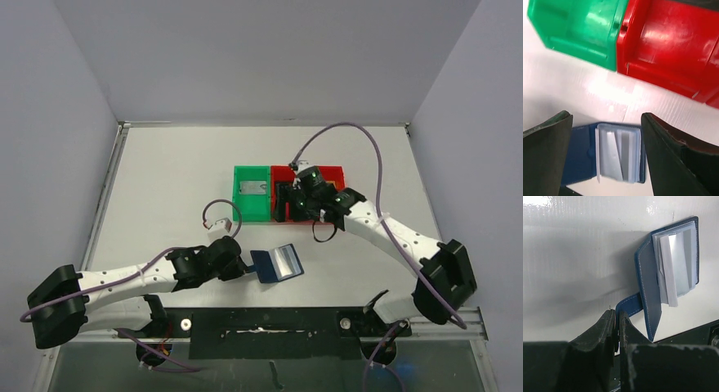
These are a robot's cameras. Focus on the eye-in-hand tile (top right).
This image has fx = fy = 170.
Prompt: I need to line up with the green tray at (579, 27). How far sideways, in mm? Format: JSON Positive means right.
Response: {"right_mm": -41}

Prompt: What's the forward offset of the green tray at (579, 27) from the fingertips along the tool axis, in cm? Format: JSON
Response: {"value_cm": 16.5}

